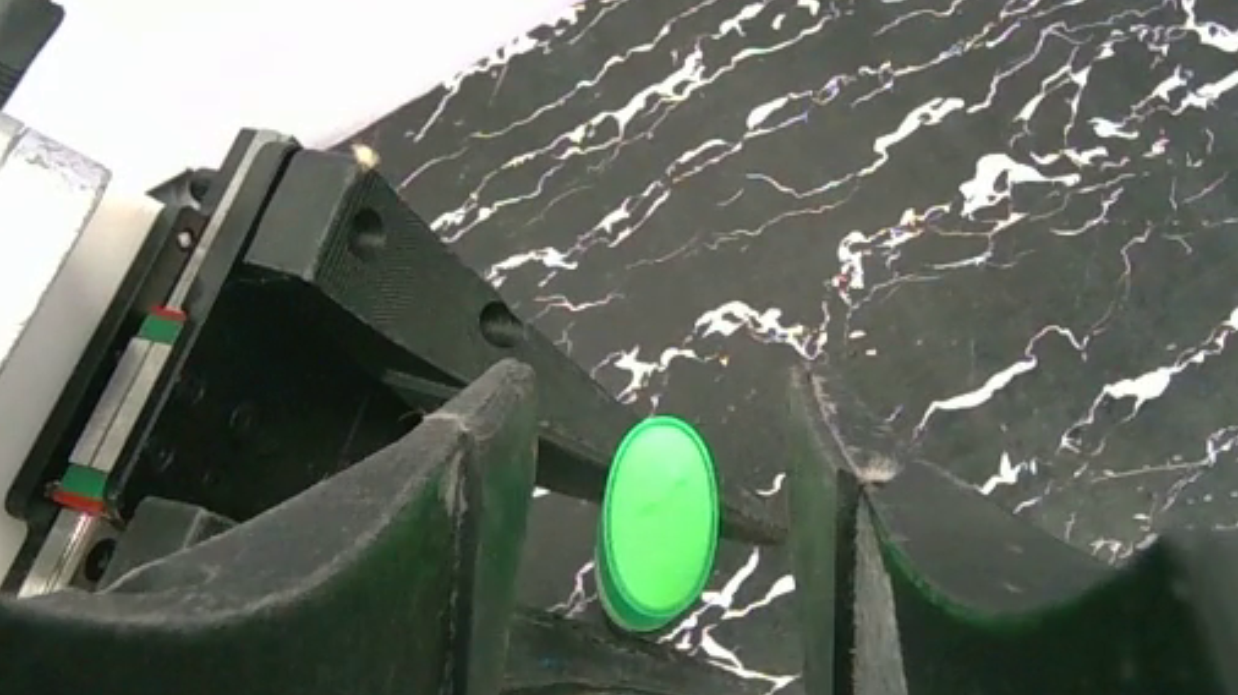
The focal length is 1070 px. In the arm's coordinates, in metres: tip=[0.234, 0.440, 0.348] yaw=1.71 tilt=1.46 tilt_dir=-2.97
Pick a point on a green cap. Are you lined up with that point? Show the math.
Green cap: at (654, 539)
Spot straight below the gripper: (702, 453)
Error right in the image ~ -0.008 m
Error up in the image ~ -0.014 m
Image right, in the arm's axes = (cos(yaw), sin(yaw)) = (cos(1.71), sin(1.71)) = (-0.139, 0.990)
Image up, in the arm's axes = (-sin(yaw), cos(yaw)) = (-0.990, -0.139)
Move = error right * image right + error up * image up = -0.008 * (-0.139, 0.990) + (-0.014) * (-0.990, -0.139) = (0.015, -0.006) m
Target = tip + move = (0.234, 0.440) + (0.015, -0.006) = (0.249, 0.434) m
Distance to move = sqrt(0.015**2 + (-0.006)**2) = 0.016 m
Lined up (within 0.02 m)? 0.016 < 0.02, so yes
